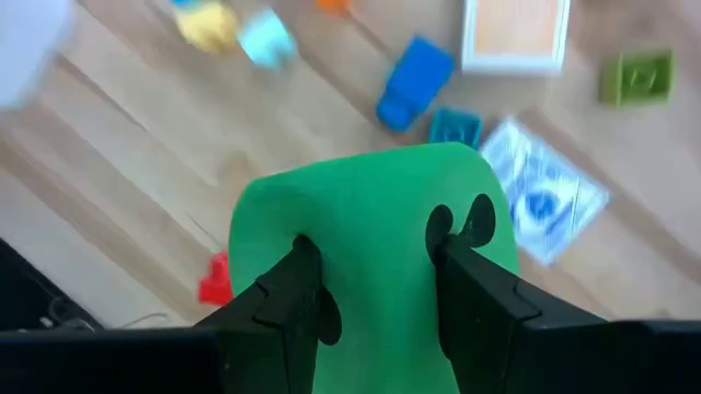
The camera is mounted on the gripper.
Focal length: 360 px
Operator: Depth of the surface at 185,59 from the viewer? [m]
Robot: 0.287
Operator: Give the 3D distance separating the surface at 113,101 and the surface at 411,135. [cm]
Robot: 25.3
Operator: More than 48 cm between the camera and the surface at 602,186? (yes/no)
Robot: No.
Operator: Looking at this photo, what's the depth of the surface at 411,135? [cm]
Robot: 27.4
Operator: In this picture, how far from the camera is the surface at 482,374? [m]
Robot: 0.077
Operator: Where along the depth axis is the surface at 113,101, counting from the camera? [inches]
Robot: 11.9
